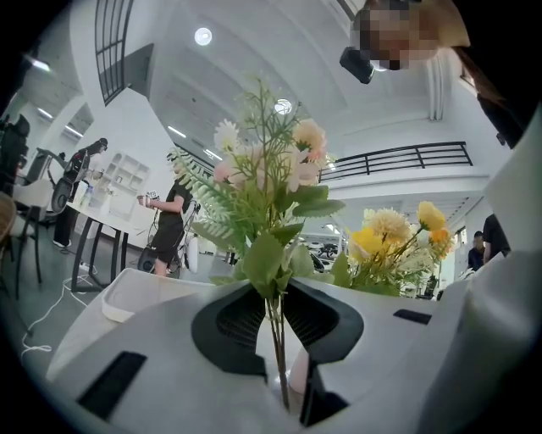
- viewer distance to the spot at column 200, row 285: 0.384 meters
